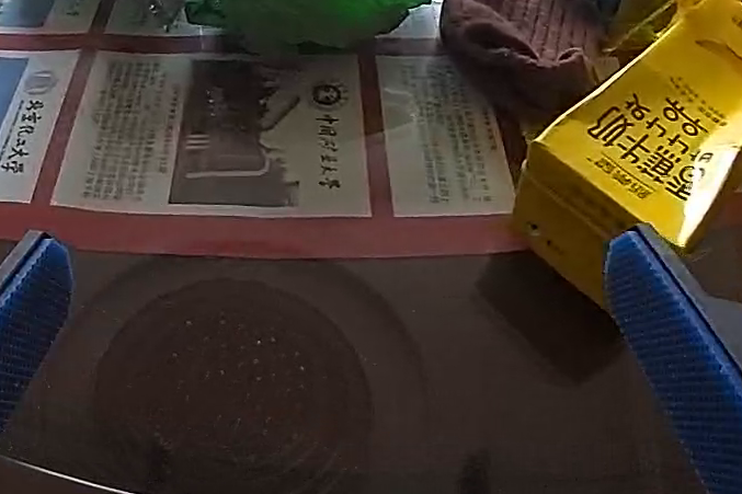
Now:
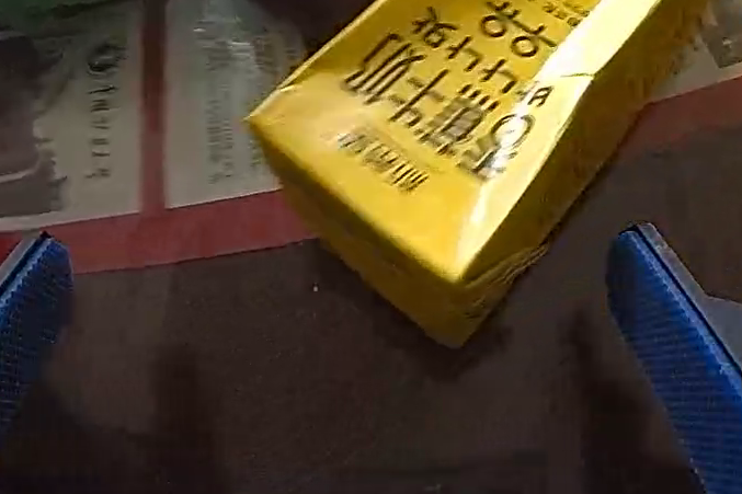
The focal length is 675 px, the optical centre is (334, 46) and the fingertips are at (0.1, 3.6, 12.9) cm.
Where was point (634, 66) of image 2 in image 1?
out of view
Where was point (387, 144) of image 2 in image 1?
[623, 170]
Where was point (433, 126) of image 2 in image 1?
[646, 165]
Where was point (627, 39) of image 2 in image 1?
out of view
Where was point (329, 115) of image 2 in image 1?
[586, 148]
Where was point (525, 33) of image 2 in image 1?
[689, 121]
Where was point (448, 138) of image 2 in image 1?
[656, 173]
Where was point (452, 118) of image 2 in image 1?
[656, 163]
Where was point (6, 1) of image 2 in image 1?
[264, 26]
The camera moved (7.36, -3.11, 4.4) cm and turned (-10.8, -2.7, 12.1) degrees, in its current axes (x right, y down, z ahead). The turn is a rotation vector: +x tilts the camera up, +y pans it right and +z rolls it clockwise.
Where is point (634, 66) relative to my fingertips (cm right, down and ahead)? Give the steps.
In image 1: out of view, so can't triangulate
Depth by eye ~ 12.5 cm
Right of the camera ~ 6.0 cm
Down from the camera ~ 0.4 cm
From the fingertips = (right, down, depth) - fingertips = (6.0, 0.4, 12.5) - (0.1, 3.6, 12.9) = (5.9, -3.2, -0.4) cm
Would the fingertips close on that exact spot? no
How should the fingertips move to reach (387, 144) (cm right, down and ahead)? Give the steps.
In image 1: (623, 170)
Lens distortion: too large to triangulate
Depth by eye ~ 11.2 cm
Right of the camera = (x - centre x) * depth / focal length = (387 - 334) * 11.2 / 675 = 0.9 cm
Down from the camera = (y - centre y) * depth / focal length = (144 - 46) * 11.2 / 675 = 1.6 cm
From the fingertips = (right, down, depth) - fingertips = (0.9, 1.6, 11.2) - (0.1, 3.6, 12.9) = (0.8, -2.0, -1.7) cm
Would the fingertips close on that exact spot? no
